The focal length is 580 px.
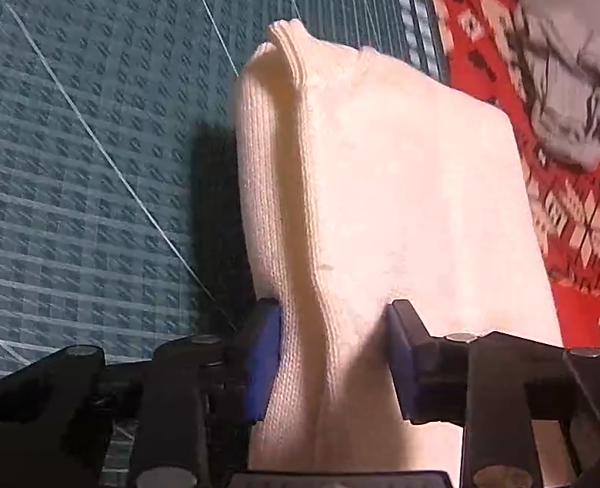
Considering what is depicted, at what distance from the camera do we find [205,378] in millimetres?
100

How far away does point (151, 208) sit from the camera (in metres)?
0.221

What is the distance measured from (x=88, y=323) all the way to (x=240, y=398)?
109mm

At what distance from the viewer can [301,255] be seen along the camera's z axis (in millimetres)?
166

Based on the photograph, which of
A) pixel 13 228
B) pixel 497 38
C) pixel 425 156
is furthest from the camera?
pixel 497 38

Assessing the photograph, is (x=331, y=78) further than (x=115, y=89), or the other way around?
(x=115, y=89)

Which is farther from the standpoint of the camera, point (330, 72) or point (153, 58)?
point (153, 58)

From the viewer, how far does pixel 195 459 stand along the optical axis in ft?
0.233

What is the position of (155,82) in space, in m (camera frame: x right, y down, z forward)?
(-0.064, -0.069, 0.239)

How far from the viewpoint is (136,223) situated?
216 mm

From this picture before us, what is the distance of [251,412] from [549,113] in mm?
433

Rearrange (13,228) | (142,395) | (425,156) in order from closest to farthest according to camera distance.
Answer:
1. (142,395)
2. (13,228)
3. (425,156)

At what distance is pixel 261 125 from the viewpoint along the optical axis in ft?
0.591

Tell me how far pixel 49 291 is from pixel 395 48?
0.901 ft

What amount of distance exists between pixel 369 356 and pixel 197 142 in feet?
0.429

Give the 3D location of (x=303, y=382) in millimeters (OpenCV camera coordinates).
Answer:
(1, 38, 154)

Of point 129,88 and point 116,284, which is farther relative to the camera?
point 129,88

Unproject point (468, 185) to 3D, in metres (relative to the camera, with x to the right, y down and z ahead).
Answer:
(0.066, -0.023, 0.218)

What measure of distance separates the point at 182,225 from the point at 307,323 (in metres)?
0.089

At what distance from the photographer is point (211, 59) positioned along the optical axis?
262mm

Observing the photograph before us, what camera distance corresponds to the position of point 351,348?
0.515 ft

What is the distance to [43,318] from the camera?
7.16 inches

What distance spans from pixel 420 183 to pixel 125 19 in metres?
0.151
